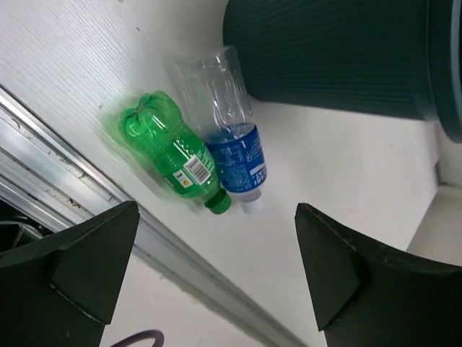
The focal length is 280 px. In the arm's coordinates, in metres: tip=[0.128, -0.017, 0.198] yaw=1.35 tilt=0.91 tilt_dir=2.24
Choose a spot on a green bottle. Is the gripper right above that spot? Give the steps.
Green bottle: at (153, 126)
Going straight down, the gripper lands at: (107, 160)
Error right in the picture ≈ 0.028 m
Error up in the picture ≈ 0.035 m
Picture right, in the arm's axes = (cos(yaw), sin(yaw)) = (cos(1.35), sin(1.35)) = (0.219, 0.976)
Picture up, in the arm's axes = (-sin(yaw), cos(yaw)) = (-0.976, 0.219)
Move = error right × picture right + error up × picture up = 0.028 × (0.219, 0.976) + 0.035 × (-0.976, 0.219) = (-0.028, 0.035) m
Goal = tip + move = (0.128, -0.017) + (-0.028, 0.035) = (0.100, 0.018) m
Length of the move = √((-0.028)² + 0.035²) = 0.045 m
Lined up (within 0.02 m)? 0.045 ≥ 0.02, so no
